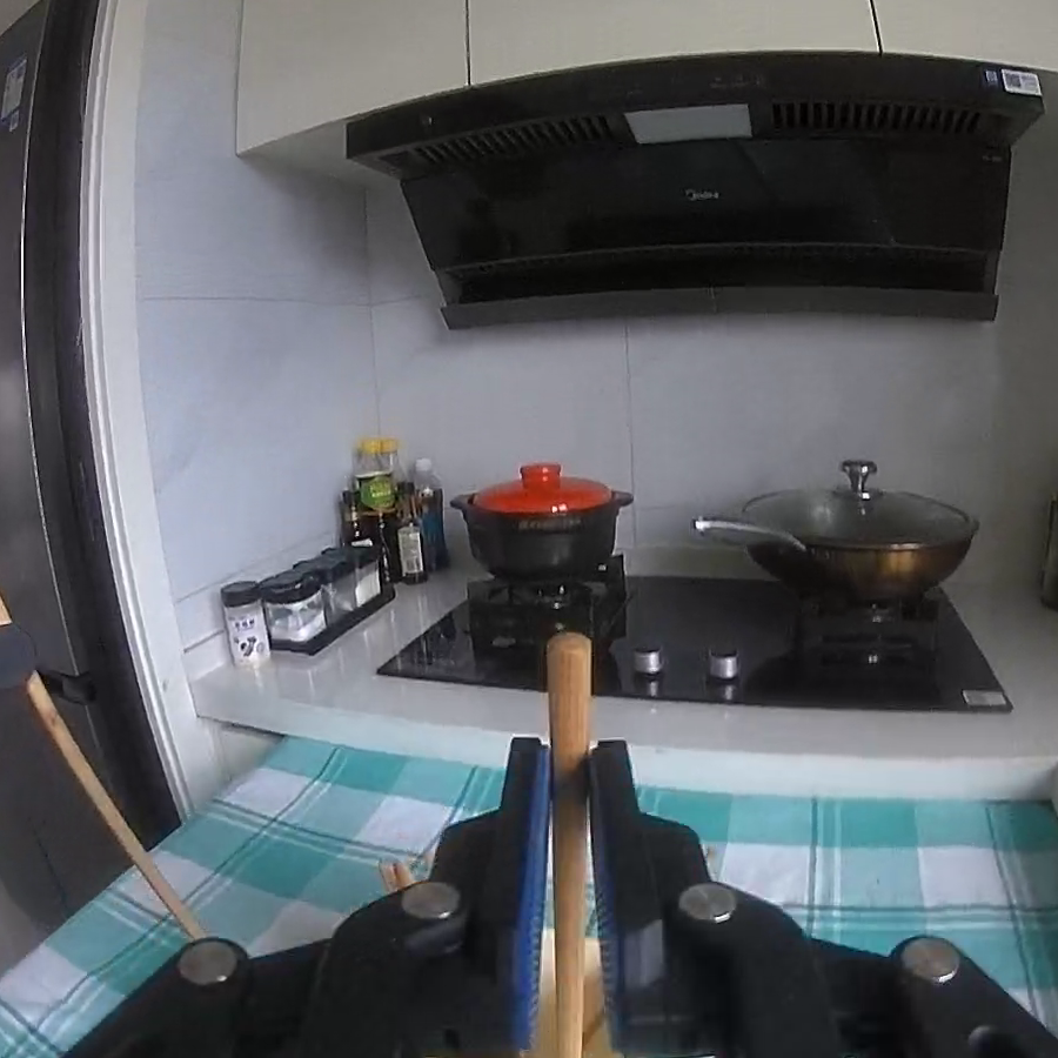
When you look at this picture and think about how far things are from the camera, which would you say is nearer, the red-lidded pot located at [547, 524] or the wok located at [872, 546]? The wok
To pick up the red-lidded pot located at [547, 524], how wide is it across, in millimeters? 201 mm
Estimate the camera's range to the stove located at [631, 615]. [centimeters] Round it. 103 cm
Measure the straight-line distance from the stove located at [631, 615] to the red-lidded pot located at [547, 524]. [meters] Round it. 0.20 m
